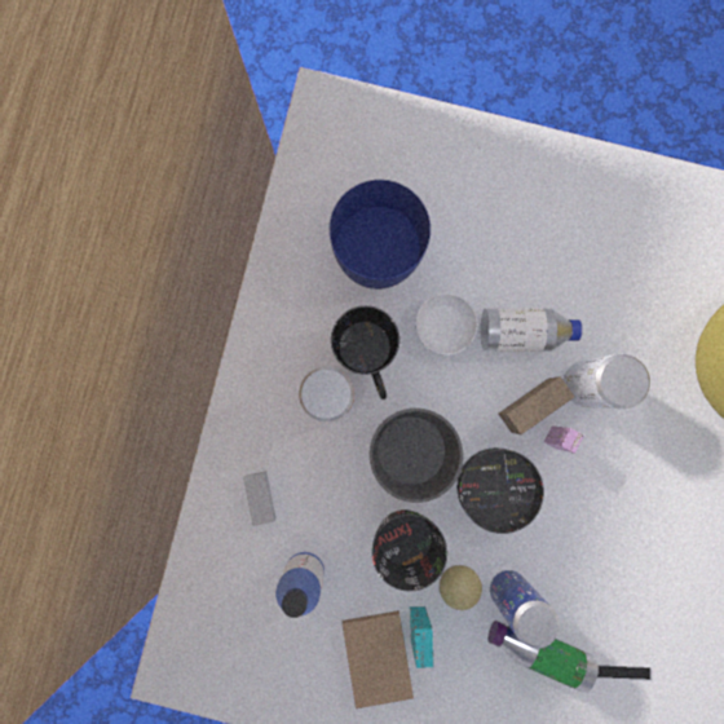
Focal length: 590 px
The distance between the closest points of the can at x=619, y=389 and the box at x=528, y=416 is 0.6 centimetres.
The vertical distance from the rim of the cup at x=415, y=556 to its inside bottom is 8.0 centimetres.
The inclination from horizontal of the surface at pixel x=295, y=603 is 0 deg.
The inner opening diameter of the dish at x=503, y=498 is 10.7 centimetres.
